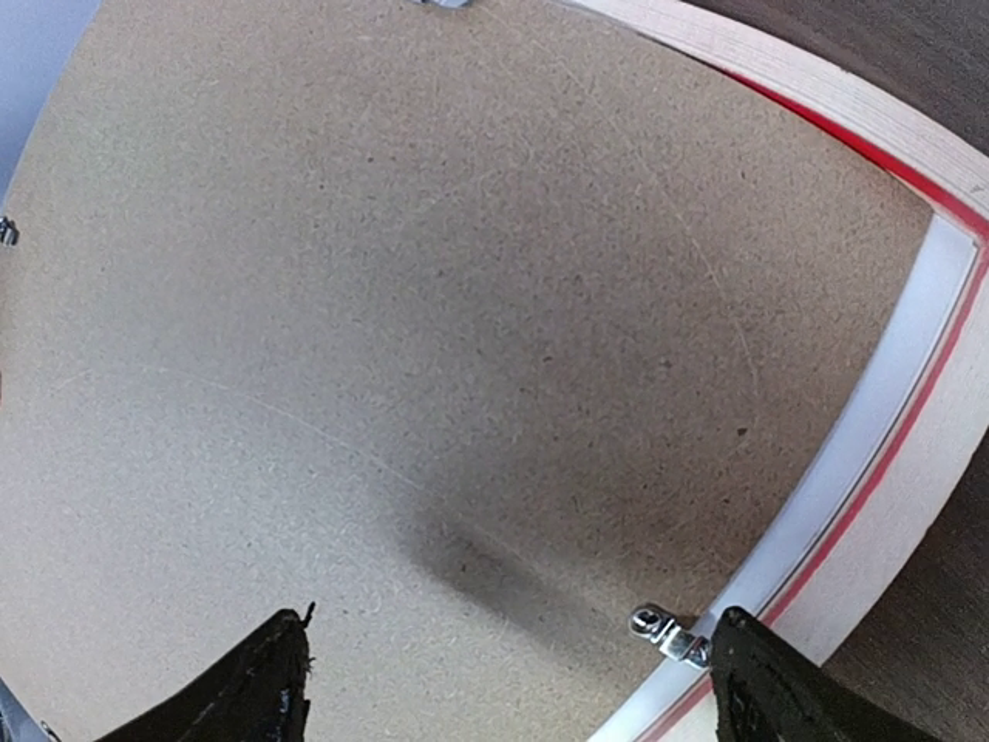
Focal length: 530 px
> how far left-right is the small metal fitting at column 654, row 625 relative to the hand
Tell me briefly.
Should be 3.3 centimeters right.
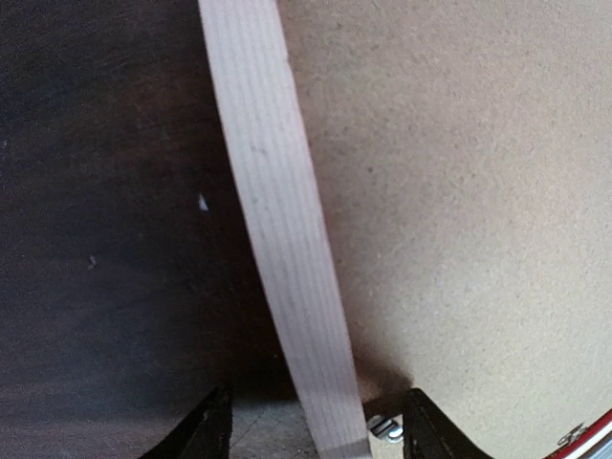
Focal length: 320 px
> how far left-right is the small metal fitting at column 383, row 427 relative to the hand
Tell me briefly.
Should be 2.4 centimeters right.
